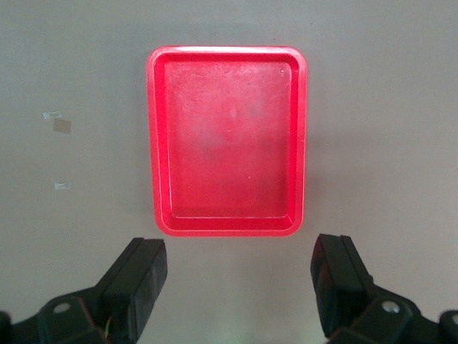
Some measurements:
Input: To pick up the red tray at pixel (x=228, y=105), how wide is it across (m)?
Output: 0.262
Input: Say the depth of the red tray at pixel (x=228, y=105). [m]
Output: 0.587
